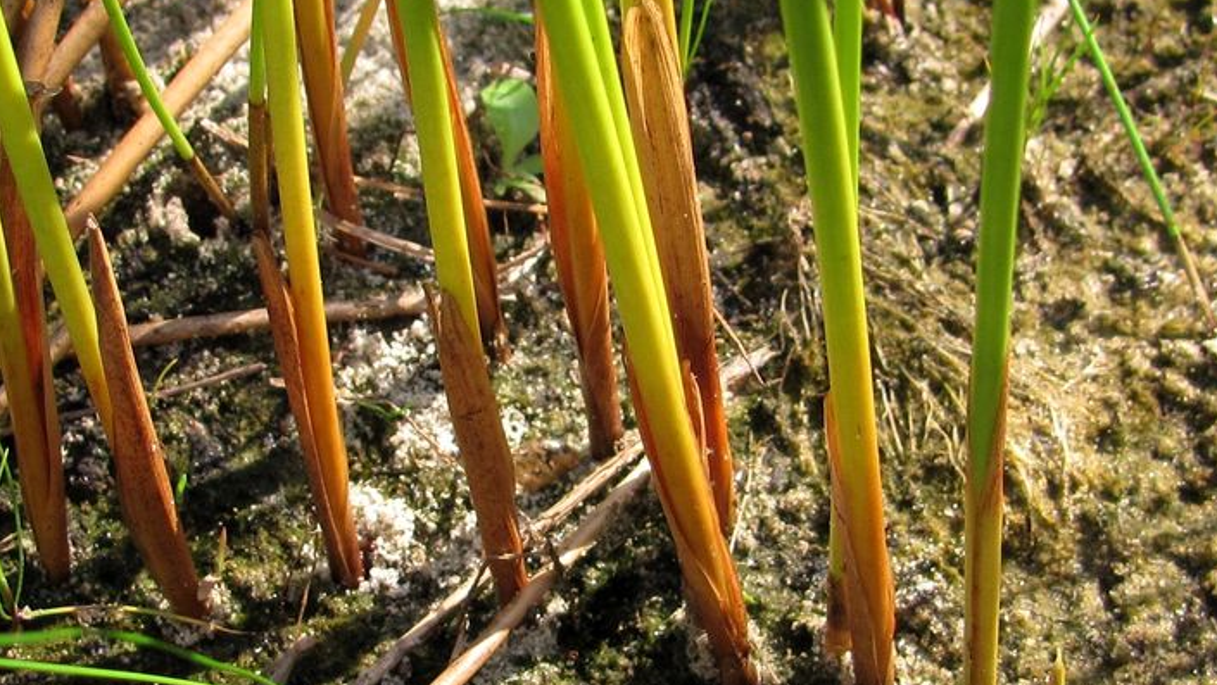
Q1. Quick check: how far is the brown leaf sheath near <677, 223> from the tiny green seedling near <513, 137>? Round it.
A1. Approximately 7 centimetres.

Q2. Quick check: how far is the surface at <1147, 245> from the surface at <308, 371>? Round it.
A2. Approximately 13 centimetres.

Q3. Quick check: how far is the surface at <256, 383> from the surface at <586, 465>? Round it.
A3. Approximately 5 centimetres.

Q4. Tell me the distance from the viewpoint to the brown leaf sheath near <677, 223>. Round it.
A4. Approximately 29 centimetres.

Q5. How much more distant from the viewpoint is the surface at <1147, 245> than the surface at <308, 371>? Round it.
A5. Approximately 7 centimetres.

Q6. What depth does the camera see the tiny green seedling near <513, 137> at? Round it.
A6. Approximately 36 centimetres.

